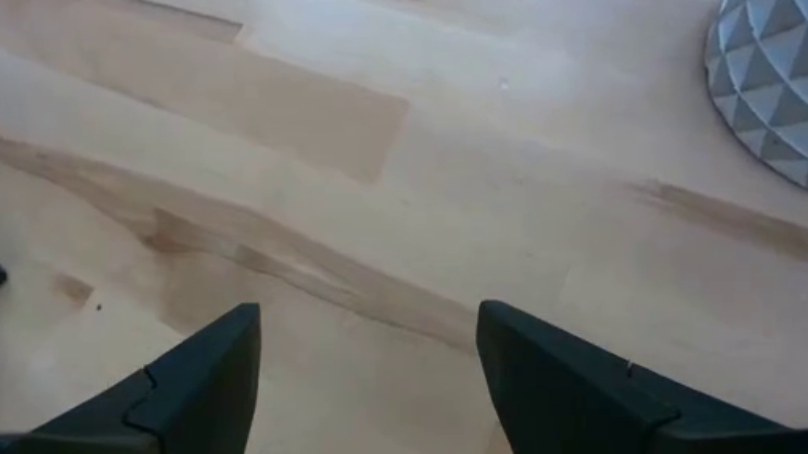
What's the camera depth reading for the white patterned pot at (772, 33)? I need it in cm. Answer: 16.6
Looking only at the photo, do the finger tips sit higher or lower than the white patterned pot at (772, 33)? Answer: lower
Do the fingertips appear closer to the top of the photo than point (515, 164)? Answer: no
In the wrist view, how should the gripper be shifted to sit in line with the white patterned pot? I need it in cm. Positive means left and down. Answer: (-13.3, -6.1)
